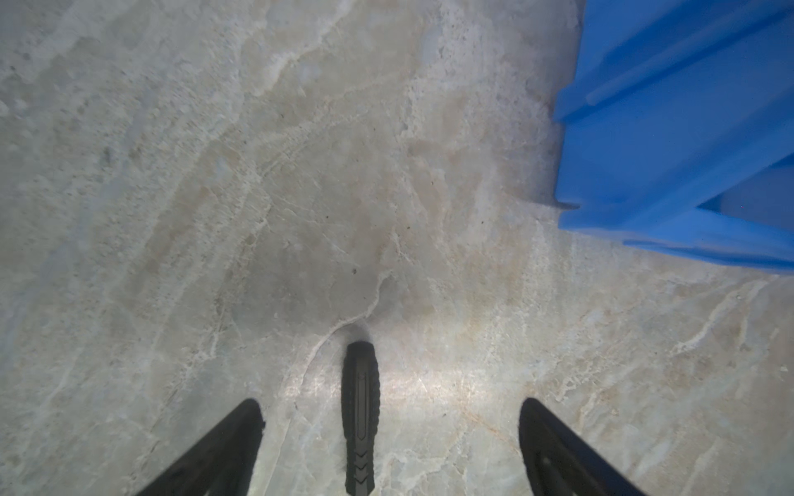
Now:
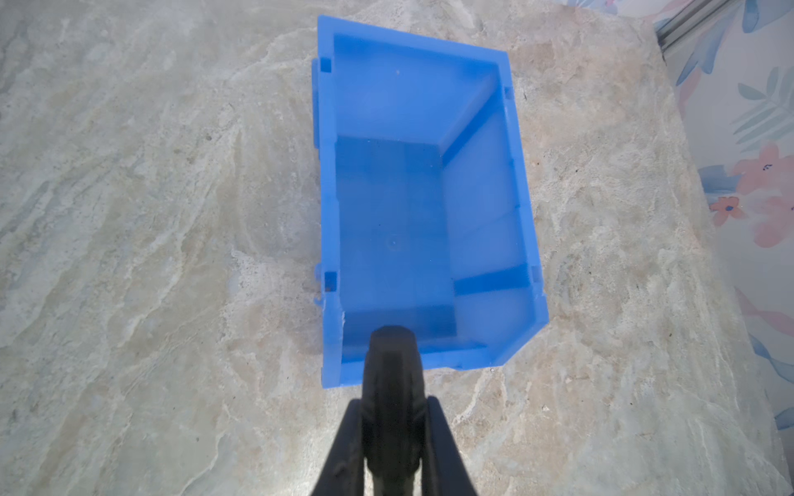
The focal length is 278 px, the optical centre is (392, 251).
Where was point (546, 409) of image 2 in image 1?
[784, 369]
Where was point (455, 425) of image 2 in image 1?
[674, 355]
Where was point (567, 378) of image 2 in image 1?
out of view
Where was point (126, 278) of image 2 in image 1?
out of view
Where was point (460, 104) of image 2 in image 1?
out of view
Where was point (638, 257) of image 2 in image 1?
out of view
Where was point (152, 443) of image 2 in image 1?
[295, 257]
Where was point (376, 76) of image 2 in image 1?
out of view
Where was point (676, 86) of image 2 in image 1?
out of view
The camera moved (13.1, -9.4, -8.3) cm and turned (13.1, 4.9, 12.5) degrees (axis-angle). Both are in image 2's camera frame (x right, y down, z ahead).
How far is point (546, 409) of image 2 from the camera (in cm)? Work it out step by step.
Same point in image 1: (784, 369)
Lens distortion: small, but non-square pixels can throw off triangulation
Estimated depth ≈ 30.5 cm
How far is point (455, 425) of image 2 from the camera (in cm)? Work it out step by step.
Same point in image 1: (674, 355)
Lens distortion: small, but non-square pixels can throw off triangulation
Estimated depth ≈ 27.8 cm
